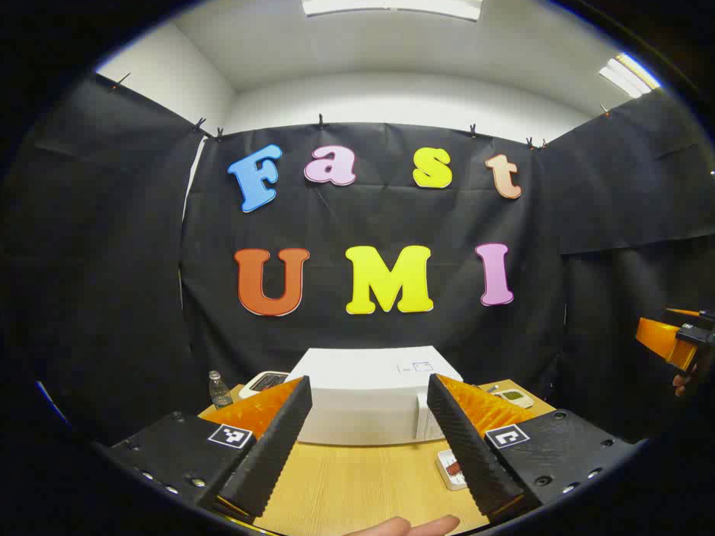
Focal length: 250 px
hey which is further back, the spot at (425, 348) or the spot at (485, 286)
The spot at (485, 286).
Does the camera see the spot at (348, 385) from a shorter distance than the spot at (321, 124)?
Yes
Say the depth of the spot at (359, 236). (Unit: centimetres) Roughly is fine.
It's about 95 cm away.
